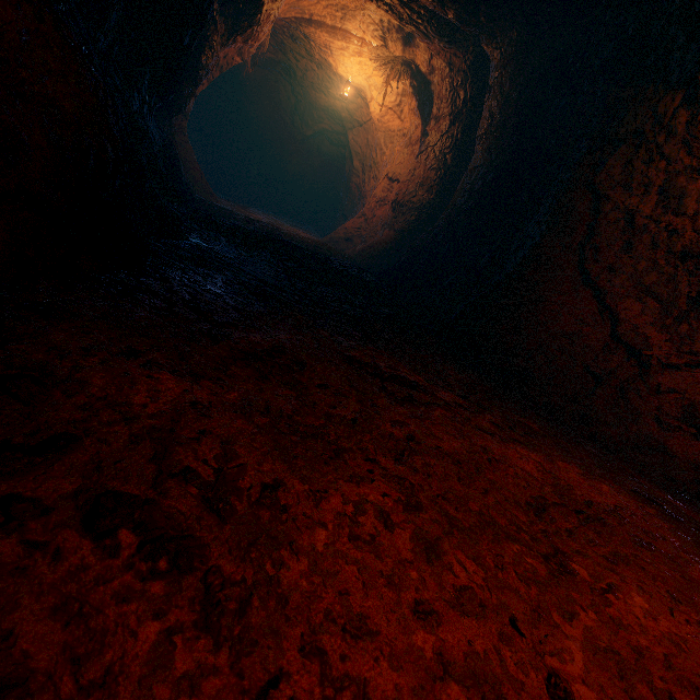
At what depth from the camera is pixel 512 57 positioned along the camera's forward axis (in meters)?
5.70

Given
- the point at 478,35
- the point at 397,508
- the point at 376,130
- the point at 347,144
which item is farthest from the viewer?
the point at 347,144

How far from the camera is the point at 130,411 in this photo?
3.61 ft

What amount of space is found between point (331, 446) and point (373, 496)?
28 cm

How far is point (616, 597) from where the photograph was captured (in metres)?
1.24

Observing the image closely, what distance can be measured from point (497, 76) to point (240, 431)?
769cm

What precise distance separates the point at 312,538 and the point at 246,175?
15.3 m

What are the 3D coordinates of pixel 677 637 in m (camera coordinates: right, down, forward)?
(1.10, 0.97, 1.18)

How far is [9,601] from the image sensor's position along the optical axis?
0.62 meters

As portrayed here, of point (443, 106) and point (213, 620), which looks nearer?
point (213, 620)

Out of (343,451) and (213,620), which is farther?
(343,451)

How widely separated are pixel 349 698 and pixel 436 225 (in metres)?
7.29

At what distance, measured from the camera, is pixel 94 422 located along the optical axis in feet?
3.33

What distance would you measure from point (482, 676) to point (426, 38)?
9.09 meters

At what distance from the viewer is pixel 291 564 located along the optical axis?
3.06 ft

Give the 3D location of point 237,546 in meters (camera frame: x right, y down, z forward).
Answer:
(-0.29, 0.51, 0.91)

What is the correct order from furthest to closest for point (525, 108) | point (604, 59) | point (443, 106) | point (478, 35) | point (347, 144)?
1. point (347, 144)
2. point (443, 106)
3. point (478, 35)
4. point (525, 108)
5. point (604, 59)

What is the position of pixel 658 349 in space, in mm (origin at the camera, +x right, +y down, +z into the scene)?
(2843, -5, 3221)

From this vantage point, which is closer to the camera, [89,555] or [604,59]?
[89,555]

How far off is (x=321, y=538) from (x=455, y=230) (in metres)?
6.45

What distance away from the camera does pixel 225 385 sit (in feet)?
4.96

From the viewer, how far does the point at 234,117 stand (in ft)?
42.4

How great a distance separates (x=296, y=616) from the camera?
32.2 inches
